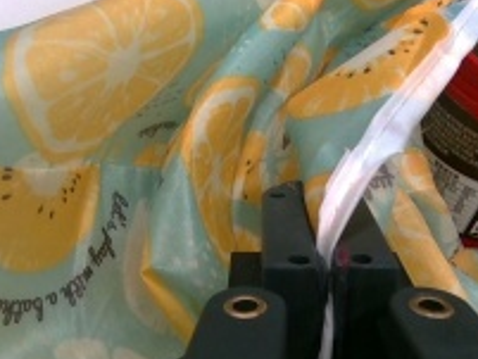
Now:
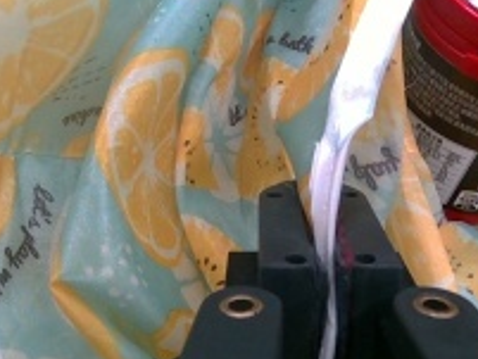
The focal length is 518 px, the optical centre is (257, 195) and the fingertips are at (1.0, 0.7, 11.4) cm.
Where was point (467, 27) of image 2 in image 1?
out of view
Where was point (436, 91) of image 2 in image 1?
[452, 133]
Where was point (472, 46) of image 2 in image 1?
out of view
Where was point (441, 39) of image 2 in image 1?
[456, 88]
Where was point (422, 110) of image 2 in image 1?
[439, 149]
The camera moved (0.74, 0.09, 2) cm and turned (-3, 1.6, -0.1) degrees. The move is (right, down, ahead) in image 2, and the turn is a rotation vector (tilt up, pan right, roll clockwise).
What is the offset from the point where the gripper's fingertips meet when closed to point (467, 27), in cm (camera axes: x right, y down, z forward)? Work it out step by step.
In image 1: out of view, so can't triangulate
Depth: about 13.1 cm
Right of the camera = (x - centre x) * depth / focal length = (467 - 257) * 13.1 / 518 = 5.3 cm
Down from the camera = (y - centre y) * depth / focal length = (27 - 195) * 13.1 / 518 = -4.2 cm
Offset = (right, down, depth) - fingertips = (5.3, -4.2, 13.1) - (1.0, 0.7, 11.4) = (4.3, -4.9, 1.7) cm
Is that point where the fingertips would close? no
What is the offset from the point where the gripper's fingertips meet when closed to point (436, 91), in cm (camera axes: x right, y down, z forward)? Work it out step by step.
In image 1: (452, 133)
Lens distortion: small
With the camera's turn undone = (452, 133) rotated by (3, -1.6, 0.1) degrees = (437, 106)
Parallax in y = 106 - 91 = 15 px
Pixels from centre = 106 - 195 = -89 px
Depth = (focal length * move down - pixels from centre * move ahead) / parallax = (518 * 0.09 - (-89) * 2) / 15 = (46.62 - (-178)) / 15 = 224.62 / 15 = 15.0 cm
Right of the camera = (x - centre x) * depth / focal length = (436 - 257) * 15.0 / 518 = 5.2 cm
Down from the camera = (y - centre y) * depth / focal length = (91 - 195) * 15.0 / 518 = -3.0 cm
Offset = (right, down, depth) - fingertips = (5.2, -3.0, 15.0) - (1.0, 0.7, 11.4) = (4.2, -3.7, 3.6) cm
Is that point where the fingertips would close? no
